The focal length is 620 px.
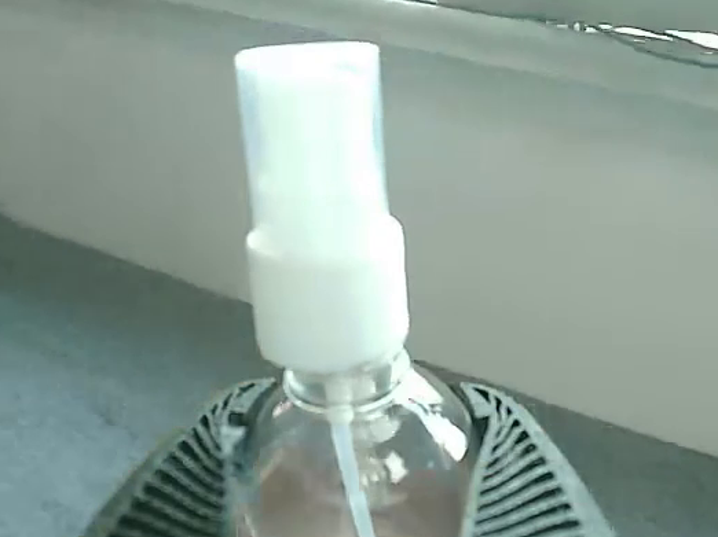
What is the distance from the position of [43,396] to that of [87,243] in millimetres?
260

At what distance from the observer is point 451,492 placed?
0.10m

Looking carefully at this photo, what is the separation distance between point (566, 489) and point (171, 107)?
0.53 m

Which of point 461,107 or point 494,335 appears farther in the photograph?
point 494,335

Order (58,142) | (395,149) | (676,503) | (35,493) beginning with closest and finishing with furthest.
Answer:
(35,493)
(676,503)
(395,149)
(58,142)

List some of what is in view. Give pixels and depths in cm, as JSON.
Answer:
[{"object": "dip tube", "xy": [350, 493], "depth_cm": 10.0}]

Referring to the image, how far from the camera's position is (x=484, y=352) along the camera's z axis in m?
0.49

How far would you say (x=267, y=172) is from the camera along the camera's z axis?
0.286ft

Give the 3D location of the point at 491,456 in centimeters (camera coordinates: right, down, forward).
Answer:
(2.1, 3.0, 9.9)

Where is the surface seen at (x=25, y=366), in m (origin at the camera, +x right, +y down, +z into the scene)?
(-0.230, 0.068, 0.441)

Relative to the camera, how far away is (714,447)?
0.44m

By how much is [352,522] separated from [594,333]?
39.7 centimetres

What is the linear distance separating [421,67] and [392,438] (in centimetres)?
39.2

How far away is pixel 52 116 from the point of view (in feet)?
2.01

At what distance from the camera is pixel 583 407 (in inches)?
18.66

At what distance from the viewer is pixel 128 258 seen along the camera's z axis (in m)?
0.62

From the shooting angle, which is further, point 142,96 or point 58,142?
point 58,142

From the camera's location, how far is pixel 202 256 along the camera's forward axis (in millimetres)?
586
